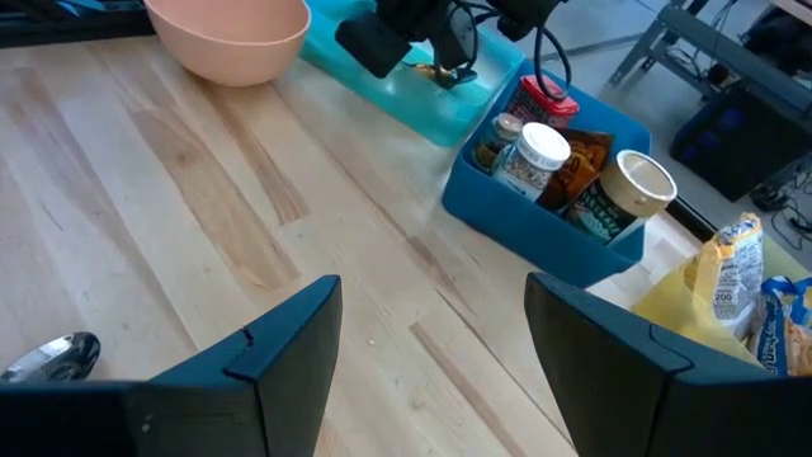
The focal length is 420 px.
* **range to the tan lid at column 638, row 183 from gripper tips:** 31.7 cm
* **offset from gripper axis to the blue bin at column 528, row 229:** 10.0 cm right, then 7.9 cm down
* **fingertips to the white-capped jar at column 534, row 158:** 25.4 cm
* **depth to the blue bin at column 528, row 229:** 37.6 cm
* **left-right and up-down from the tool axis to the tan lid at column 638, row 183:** 19.1 cm right, then 3.5 cm down
